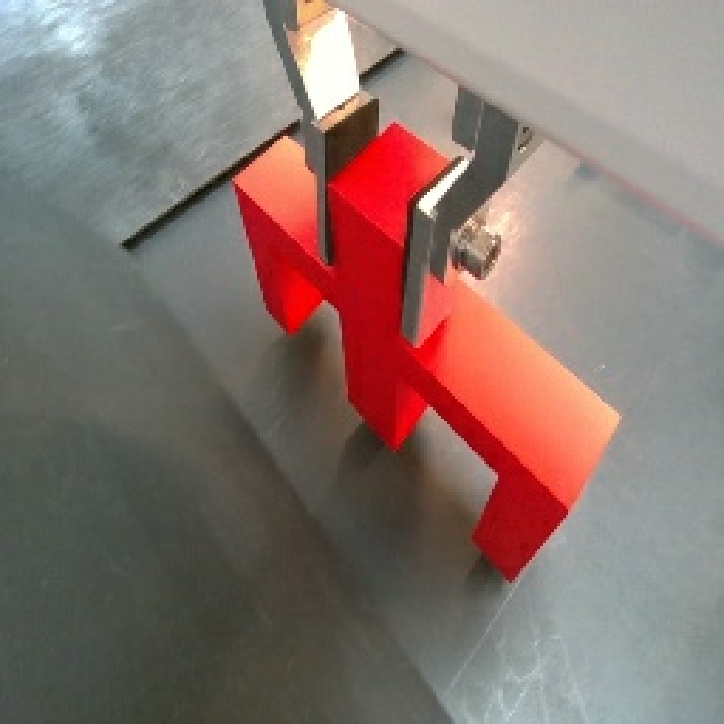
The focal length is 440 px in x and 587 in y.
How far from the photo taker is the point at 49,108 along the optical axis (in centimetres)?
25.9

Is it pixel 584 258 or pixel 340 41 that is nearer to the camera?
pixel 340 41

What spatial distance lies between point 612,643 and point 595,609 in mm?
10

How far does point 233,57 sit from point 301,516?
245mm

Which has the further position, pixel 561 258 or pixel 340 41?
pixel 561 258

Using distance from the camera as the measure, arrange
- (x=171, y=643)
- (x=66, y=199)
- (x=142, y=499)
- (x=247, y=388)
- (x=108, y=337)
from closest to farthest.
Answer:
1. (x=171, y=643)
2. (x=142, y=499)
3. (x=108, y=337)
4. (x=247, y=388)
5. (x=66, y=199)

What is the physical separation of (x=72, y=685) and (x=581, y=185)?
325 millimetres

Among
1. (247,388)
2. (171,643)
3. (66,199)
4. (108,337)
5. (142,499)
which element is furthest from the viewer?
(66,199)

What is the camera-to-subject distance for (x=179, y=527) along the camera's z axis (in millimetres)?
145

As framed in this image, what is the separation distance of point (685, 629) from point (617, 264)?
154mm

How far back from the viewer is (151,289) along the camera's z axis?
25.9 centimetres

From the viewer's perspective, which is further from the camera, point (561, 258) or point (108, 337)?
point (561, 258)

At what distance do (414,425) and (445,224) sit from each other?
0.110 meters

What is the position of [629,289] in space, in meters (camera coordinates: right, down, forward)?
(0.159, -0.033, 0.253)

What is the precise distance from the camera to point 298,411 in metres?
0.227

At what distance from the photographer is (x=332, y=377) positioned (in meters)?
0.236

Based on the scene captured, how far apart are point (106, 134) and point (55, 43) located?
0.044m

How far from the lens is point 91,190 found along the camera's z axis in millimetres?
270

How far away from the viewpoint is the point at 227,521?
0.527 ft

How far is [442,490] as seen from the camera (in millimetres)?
206

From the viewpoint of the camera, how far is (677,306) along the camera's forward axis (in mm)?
247

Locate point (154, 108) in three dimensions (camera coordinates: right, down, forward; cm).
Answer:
(-12.8, -12.4, 28.3)

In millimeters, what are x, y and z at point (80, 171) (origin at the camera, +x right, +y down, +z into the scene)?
(-166, -89, 267)
